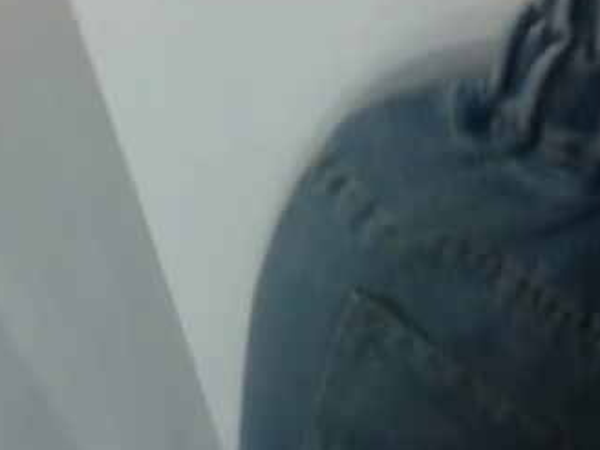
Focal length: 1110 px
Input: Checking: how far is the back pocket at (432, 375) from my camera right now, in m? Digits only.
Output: 0.309
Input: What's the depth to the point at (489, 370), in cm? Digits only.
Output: 29.3
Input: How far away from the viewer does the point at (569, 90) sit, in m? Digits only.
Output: 0.224
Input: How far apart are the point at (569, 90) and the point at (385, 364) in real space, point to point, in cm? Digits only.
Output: 11.9
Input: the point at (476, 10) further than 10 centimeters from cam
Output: Yes.
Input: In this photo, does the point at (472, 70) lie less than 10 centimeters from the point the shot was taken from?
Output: No.
